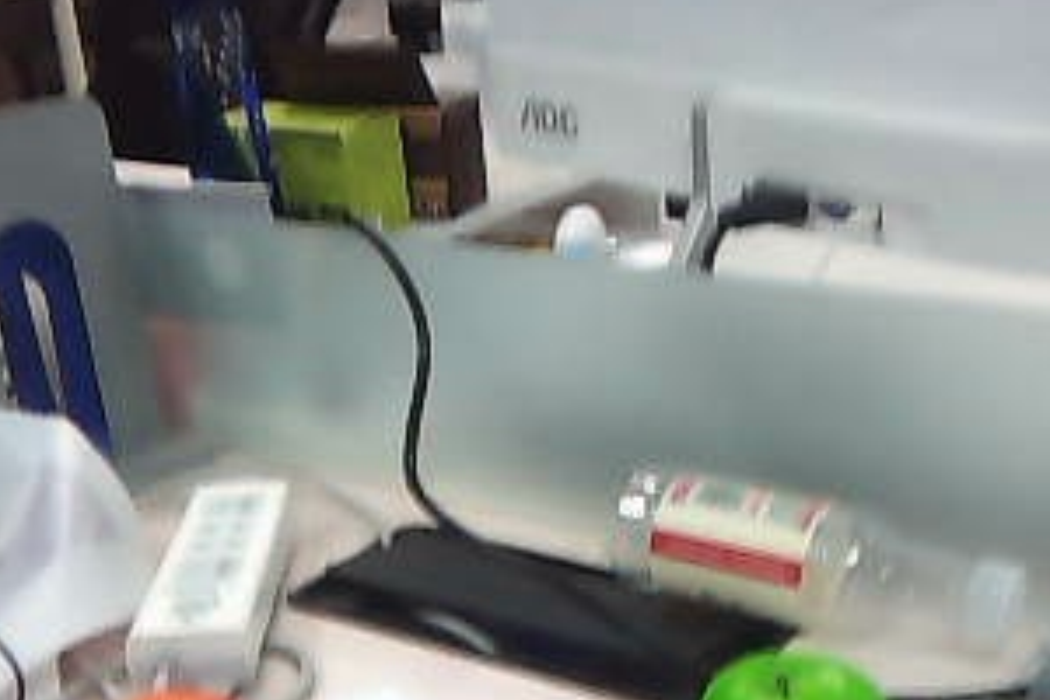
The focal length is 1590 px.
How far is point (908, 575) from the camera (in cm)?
75.9
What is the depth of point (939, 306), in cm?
74.2
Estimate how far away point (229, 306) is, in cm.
101.5
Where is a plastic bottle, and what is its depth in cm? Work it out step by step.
Pixel: (810, 561)
Endpoints: (619, 509), (1017, 618)
Apparent size = sqrt((1017 - 619)^2 + (618 - 509)^2) = 413 px
True size: about 20.4 cm
Depth = focal length * true size / apparent size = 1590 * 20.4 / 413 = 78.5 cm
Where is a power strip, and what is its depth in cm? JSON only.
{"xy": [211, 596], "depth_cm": 79.1}
